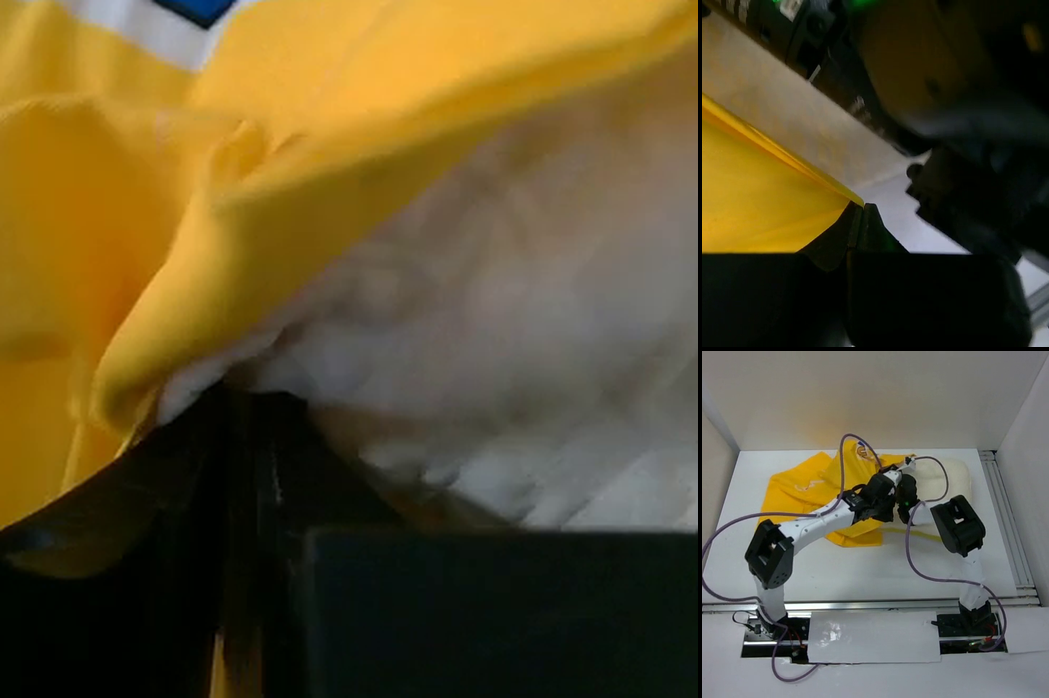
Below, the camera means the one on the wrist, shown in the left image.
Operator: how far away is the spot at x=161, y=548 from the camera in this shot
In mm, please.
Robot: Depth: 75 mm.
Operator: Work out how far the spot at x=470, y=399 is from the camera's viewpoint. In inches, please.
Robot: Around 5.8 in.
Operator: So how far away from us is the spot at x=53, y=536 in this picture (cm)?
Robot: Maybe 7.5 cm.
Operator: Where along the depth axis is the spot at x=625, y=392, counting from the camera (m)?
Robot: Roughly 0.148 m.
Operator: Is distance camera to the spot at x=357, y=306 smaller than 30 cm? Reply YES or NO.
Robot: YES
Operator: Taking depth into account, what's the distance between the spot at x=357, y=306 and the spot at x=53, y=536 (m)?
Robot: Roughly 0.074 m in a straight line.
